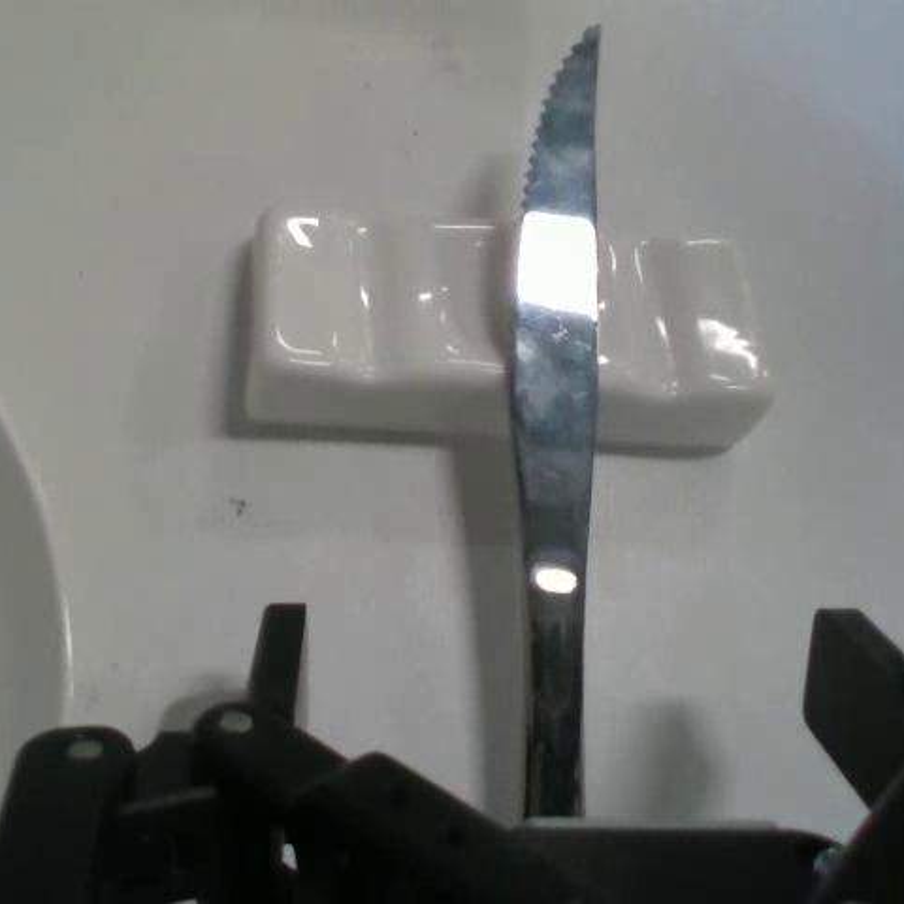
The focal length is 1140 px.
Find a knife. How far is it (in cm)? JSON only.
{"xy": [552, 385], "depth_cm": 23.1}
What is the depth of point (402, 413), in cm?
23.9
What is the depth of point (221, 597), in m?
0.23
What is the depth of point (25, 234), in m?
0.25
